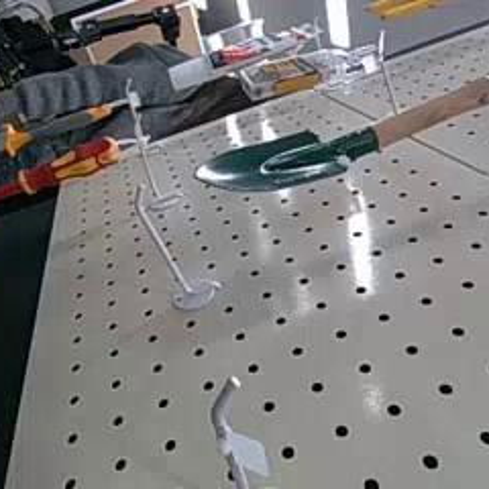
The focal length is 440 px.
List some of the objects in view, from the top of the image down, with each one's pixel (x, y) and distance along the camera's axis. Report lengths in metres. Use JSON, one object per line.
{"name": "clear plastic box", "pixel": [292, 74], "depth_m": 0.428}
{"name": "white metal hook", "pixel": [161, 202], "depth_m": 0.486}
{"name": "white metal hook", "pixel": [194, 294], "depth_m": 0.335}
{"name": "white metal hook", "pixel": [239, 451], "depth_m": 0.143}

